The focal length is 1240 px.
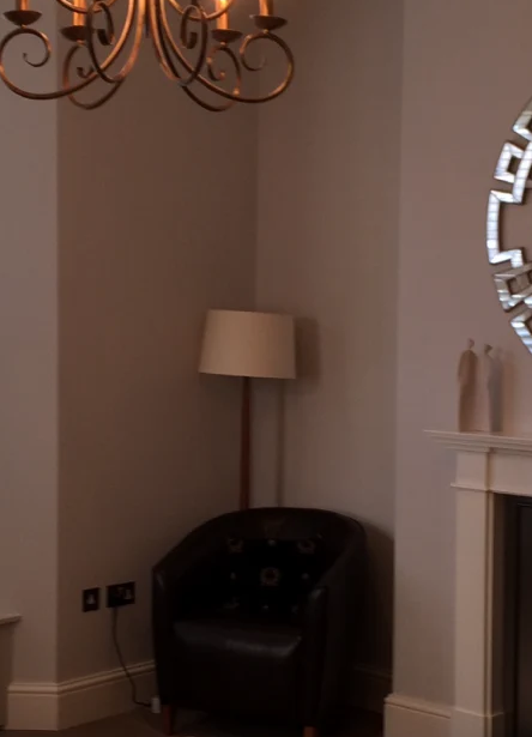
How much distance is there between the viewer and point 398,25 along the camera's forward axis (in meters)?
4.73

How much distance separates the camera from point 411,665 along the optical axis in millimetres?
4425

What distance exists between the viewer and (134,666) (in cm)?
485

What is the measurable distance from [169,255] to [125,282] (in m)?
0.25

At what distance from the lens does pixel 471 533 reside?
4.09m

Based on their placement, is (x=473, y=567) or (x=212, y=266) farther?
(x=212, y=266)

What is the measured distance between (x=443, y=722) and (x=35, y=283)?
214 cm

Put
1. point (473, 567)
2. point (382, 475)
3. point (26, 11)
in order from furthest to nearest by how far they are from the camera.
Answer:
point (382, 475), point (473, 567), point (26, 11)

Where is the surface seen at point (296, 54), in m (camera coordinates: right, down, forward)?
(0.13, -1.31, 5.15)

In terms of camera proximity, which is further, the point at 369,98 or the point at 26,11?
the point at 369,98

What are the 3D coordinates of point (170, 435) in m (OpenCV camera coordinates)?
(-0.38, 0.27, 4.96)

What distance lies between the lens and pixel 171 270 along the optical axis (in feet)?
16.2

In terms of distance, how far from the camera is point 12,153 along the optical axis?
4.51 m

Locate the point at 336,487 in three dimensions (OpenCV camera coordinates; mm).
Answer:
(284, 480, 4995)

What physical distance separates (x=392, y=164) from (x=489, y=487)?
4.61 ft

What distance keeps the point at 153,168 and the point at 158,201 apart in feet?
0.43

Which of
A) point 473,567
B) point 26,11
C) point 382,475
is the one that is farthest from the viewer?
point 382,475

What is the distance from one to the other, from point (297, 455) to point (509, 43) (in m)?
1.91

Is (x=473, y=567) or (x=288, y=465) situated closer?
(x=473, y=567)

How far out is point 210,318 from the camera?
16.2 ft

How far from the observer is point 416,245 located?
14.3 feet

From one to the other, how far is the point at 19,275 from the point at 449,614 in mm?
1965

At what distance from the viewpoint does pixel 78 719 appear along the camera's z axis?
15.1 ft
